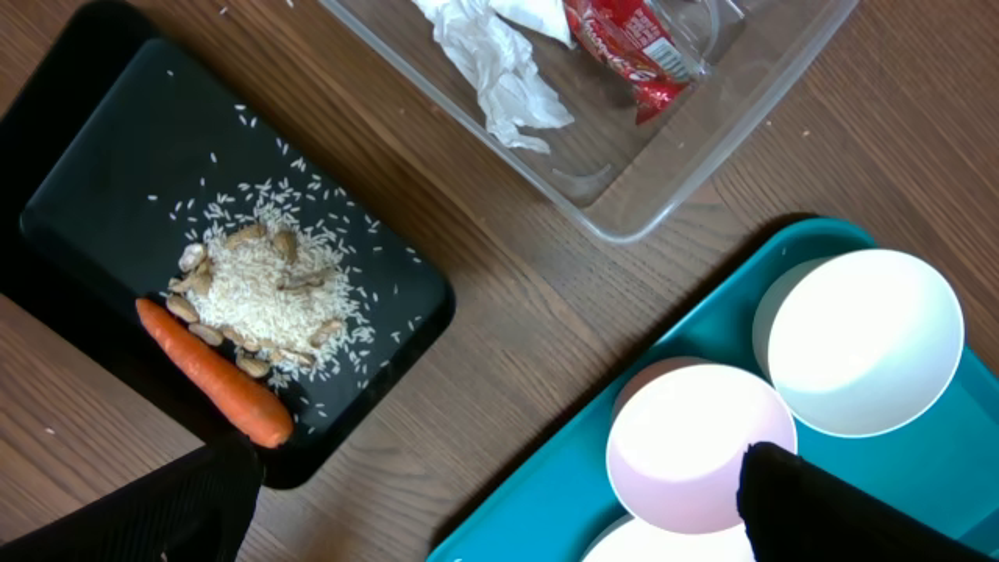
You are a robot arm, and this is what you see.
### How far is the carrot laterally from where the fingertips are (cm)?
left: 16.8 cm

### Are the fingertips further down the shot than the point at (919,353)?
yes

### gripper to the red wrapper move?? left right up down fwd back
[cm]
right: 6.6 cm, then up: 7.7 cm, then forward: 25.9 cm

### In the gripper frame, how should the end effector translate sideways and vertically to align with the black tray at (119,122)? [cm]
left: 24.2 cm, then up: 2.3 cm

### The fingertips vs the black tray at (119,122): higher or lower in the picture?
lower

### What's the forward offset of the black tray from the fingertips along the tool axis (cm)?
25.8 cm

